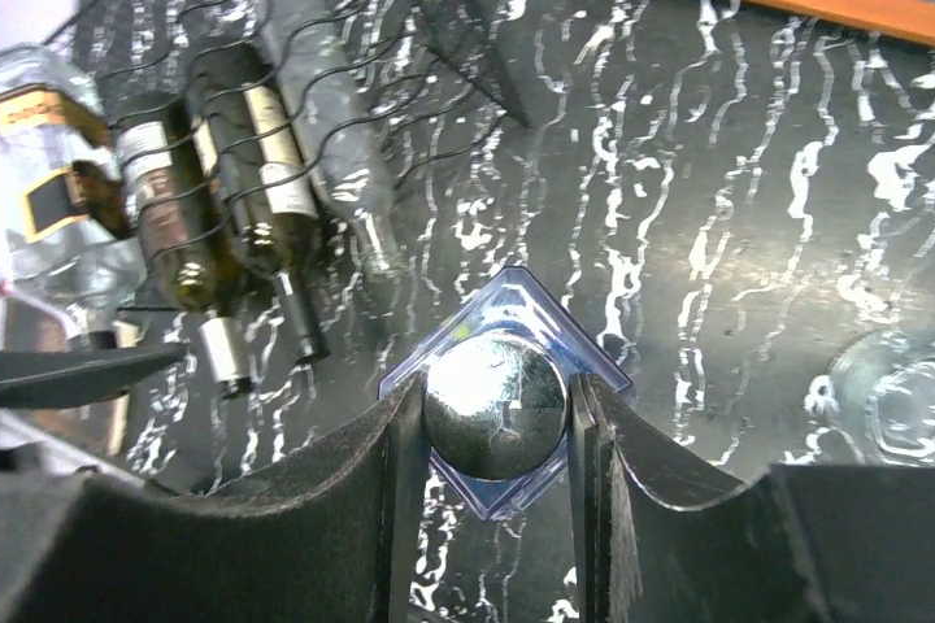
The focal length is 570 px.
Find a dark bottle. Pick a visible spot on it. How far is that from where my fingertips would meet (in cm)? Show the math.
Where the fingertips would meet: at (503, 384), depth ≈ 14.9 cm
Dark bottle: at (186, 247), depth ≈ 48.2 cm
Ahead = object depth − fingertip depth = 48.2 − 14.9 = 33.3 cm
Right of the fingertips ≈ -29.1 cm
Down from the fingertips ≈ -7.8 cm
Distance = √(ahead² + right² + down²) = √(33.3² + (-29.1)² + (-7.8)²) = 44.9 cm
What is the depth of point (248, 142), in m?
0.46
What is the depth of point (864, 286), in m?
0.37
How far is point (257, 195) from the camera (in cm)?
45.4
